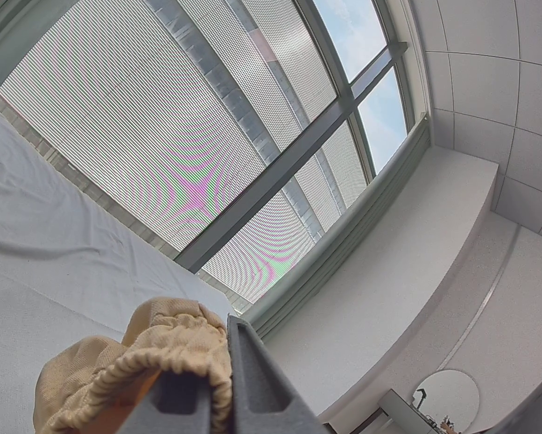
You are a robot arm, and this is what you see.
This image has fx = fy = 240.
What's the depth of the spot at pixel (193, 117) in this frame?
=> 115.1 centimeters.
Let me know the depth of the spot at pixel (311, 44).
=> 140.8 centimeters.
In this image, is the spot at pixel (143, 150) over 45 centimeters away from the camera? True or false?
=> True.
For this image, is the spot at pixel (344, 37) less than 120 centimeters away from the camera? True or false?
=> False.
Is the spot at pixel (45, 294) nearer to the point the photo was taken from than the spot at pixel (408, 123)? True or false?
=> True.
At what distance from the camera does the spot at pixel (80, 17) appear?
=> 60.7 centimeters.
